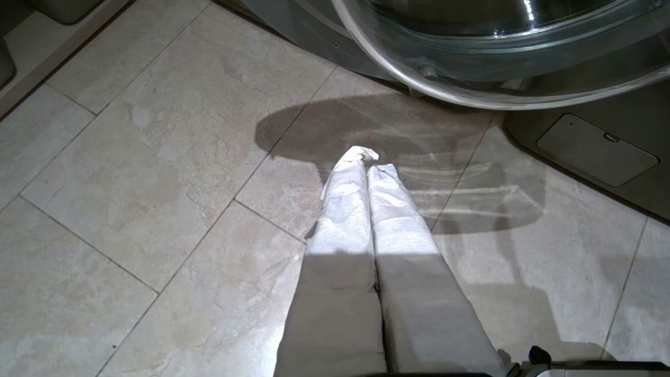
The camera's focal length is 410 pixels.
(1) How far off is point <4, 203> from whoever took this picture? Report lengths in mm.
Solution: About 752 millimetres.
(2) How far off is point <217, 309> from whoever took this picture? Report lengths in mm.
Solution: About 691 millimetres.
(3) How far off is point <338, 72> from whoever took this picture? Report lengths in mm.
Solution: About 902 millimetres.
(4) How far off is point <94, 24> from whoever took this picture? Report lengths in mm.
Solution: About 891 millimetres.
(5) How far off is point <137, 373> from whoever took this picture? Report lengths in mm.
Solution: About 647 millimetres.
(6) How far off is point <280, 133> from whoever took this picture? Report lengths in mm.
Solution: About 837 millimetres.
